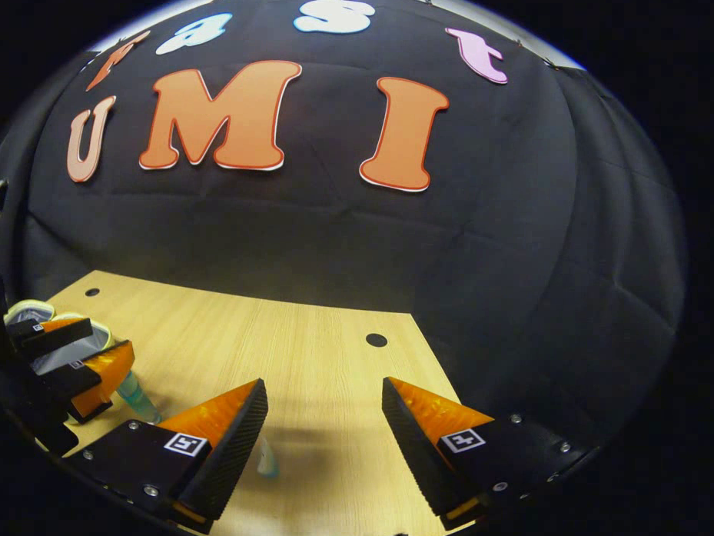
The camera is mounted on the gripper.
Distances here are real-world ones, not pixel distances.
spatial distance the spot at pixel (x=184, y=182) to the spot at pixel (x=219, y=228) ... 0.158 meters
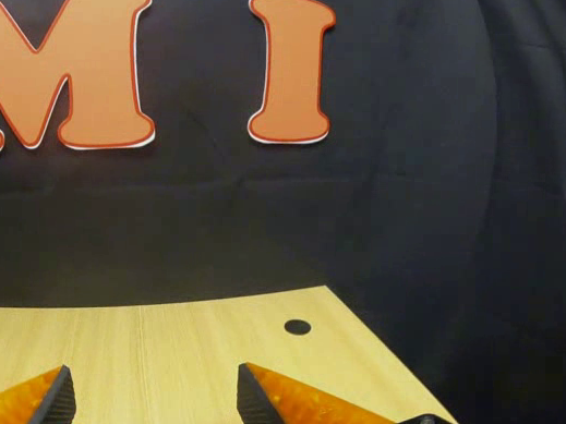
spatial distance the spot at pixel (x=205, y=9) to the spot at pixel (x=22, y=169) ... 0.431 meters
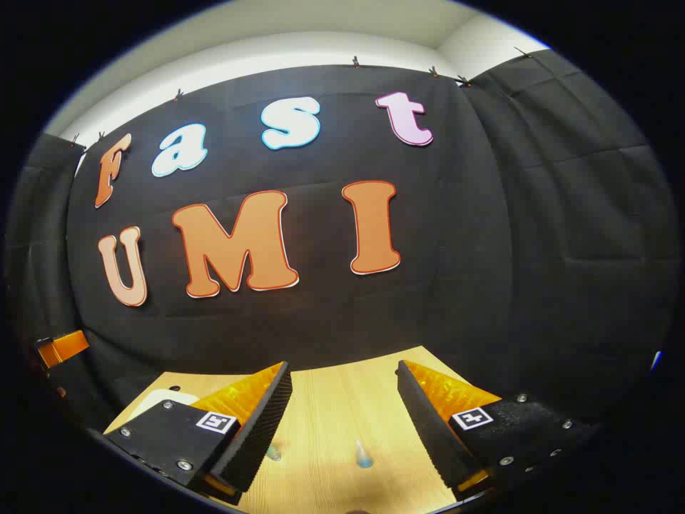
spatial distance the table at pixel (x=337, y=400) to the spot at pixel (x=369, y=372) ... 0.172 meters
